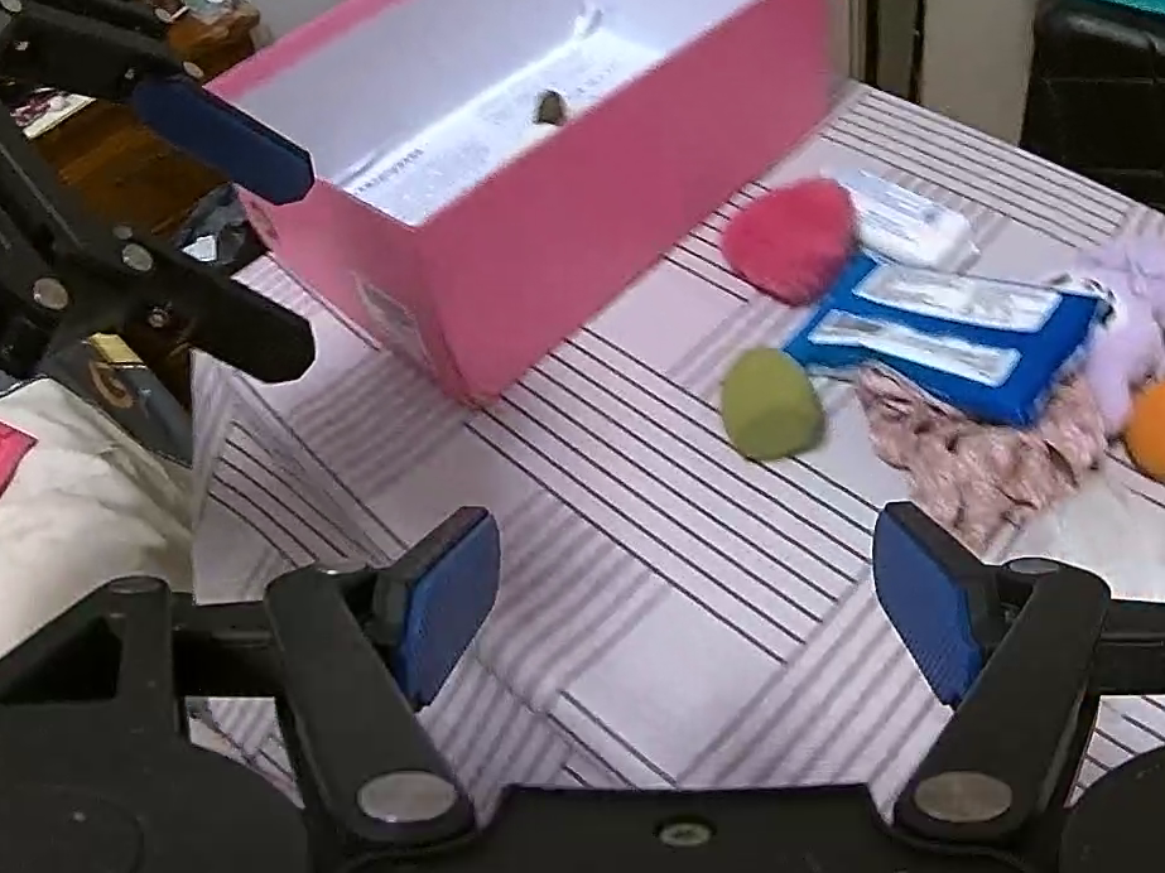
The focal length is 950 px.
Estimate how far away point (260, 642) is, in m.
0.091
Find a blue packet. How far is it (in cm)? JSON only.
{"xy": [949, 336], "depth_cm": 36.8}
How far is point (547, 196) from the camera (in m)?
0.381
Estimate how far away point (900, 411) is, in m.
0.358
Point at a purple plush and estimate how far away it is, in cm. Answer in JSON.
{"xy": [1137, 305], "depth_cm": 36.9}
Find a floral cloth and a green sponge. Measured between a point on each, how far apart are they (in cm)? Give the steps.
Floral cloth: at (963, 449), depth: about 33.1 cm
Green sponge: at (771, 405), depth: about 35.9 cm
Difference across the image: about 7.0 cm
Depth difference = 35.9 - 33.1 = 2.8 cm
Straight-line distance = sqrt(difference across the image^2 + depth difference^2) = sqrt(7.0^2 + 2.8^2) = 7.5 cm
